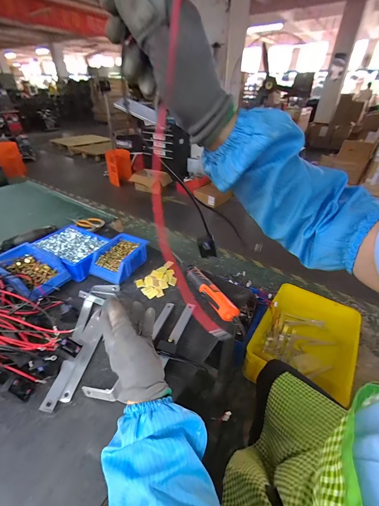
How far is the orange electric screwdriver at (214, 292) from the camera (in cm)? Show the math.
Opposite edges: (187, 269), (234, 319)
Actual size across the line of sight ≈ 17.4 cm
Size in pixels = √((234 − 187)² + (319 − 269)²) = 69 px
Focal length ≈ 240 px
Distance from the camera = focal length × actual size / size in pixels = 240 × 17.4 / 69 = 60.5 cm
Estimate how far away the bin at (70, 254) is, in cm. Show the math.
Opposite edges: (39, 240), (84, 280)
Actual size across the line of sight ≈ 18.5 cm
Size in pixels = √((84 − 39)² + (280 − 240)²) = 60 px
Distance from the camera = focal length × actual size / size in pixels = 240 × 18.5 / 60 = 74.0 cm
